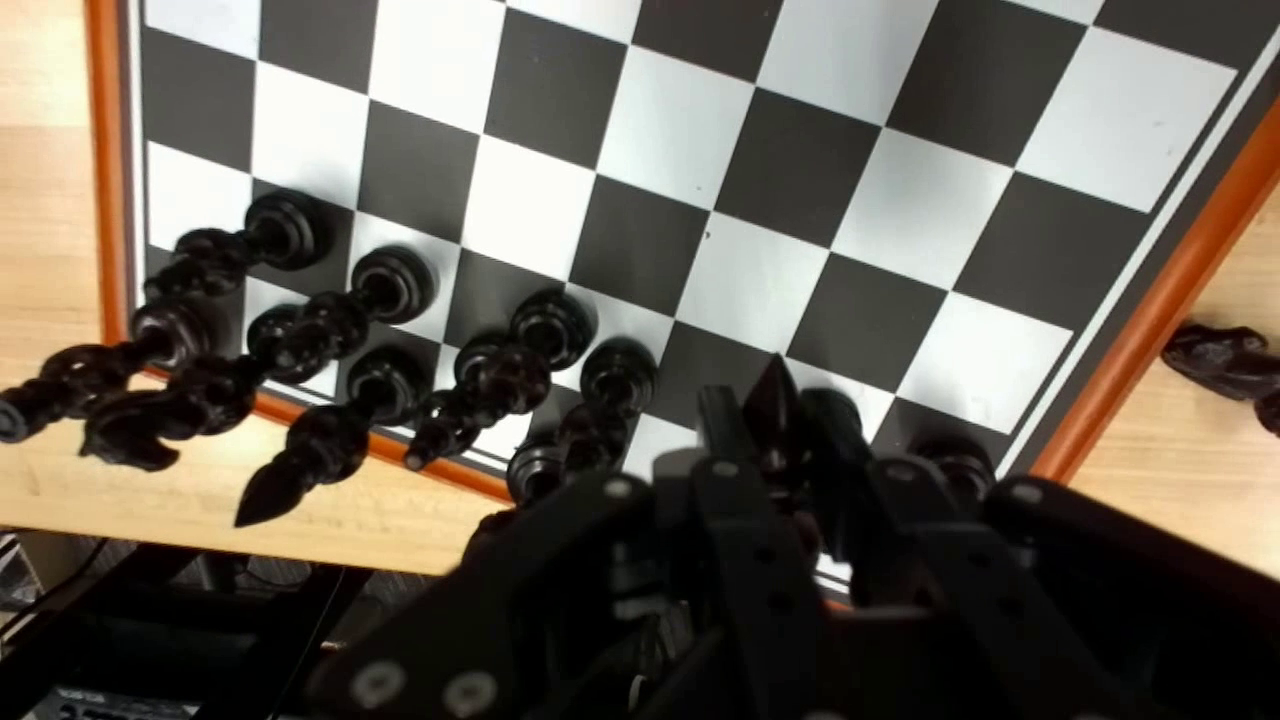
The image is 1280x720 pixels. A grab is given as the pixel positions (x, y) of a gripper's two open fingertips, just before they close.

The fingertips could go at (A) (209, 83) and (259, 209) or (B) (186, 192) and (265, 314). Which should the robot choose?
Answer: B

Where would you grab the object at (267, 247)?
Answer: [[203, 198], [254, 309]]

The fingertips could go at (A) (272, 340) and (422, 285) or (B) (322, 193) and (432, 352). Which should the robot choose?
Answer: A

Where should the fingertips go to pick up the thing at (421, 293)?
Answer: [[287, 239], [395, 391]]

